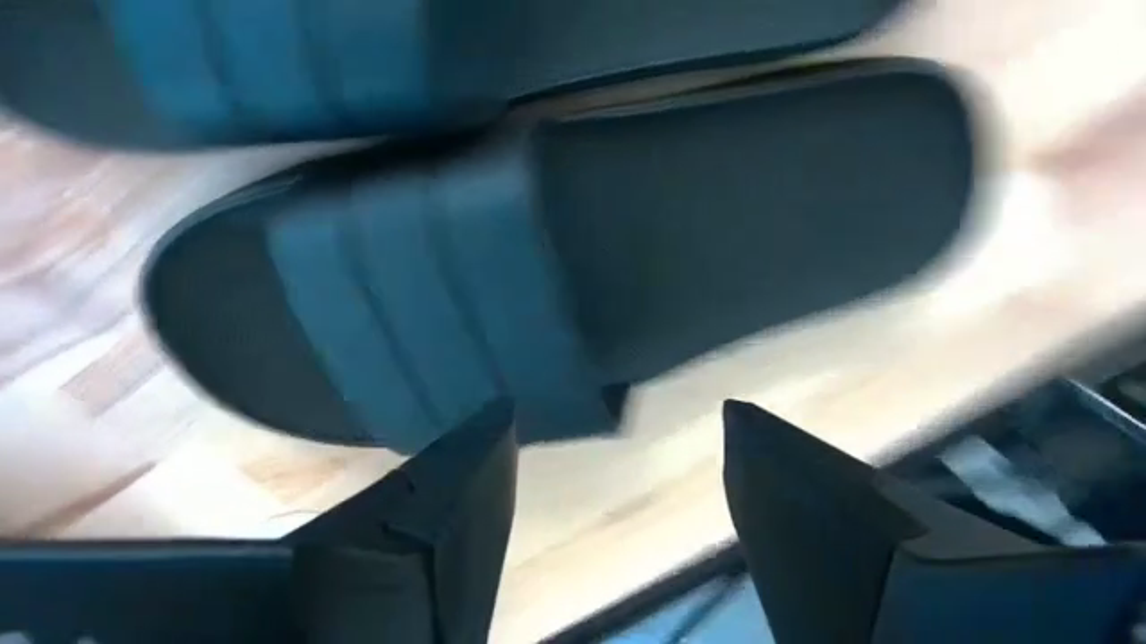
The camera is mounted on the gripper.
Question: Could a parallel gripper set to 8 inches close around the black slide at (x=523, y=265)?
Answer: yes

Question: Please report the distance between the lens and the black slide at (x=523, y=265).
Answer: About 5.7 inches.

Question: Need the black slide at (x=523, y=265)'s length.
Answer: around 10.2 inches

